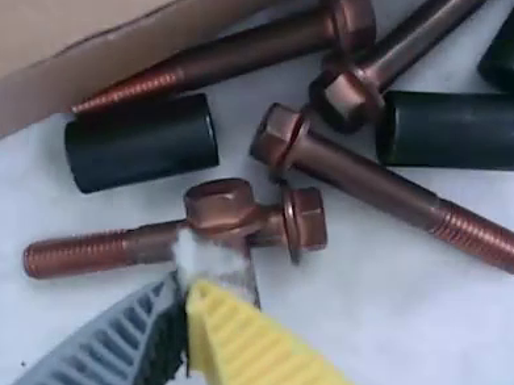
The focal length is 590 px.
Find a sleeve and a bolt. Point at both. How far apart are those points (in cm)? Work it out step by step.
Sleeve: at (142, 141), depth ~ 14.6 cm
Bolt: at (218, 210), depth ~ 14.3 cm
Difference in the image plane ~ 2.5 cm
Depth difference = 14.6 - 14.3 = 0.3 cm
Total distance = sqrt(difference in the image plane**2 + depth difference**2) = sqrt(2.5**2 + 0.3**2) = 2.5 cm
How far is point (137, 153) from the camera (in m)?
0.146
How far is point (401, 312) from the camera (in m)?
0.160
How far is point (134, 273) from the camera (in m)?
0.162
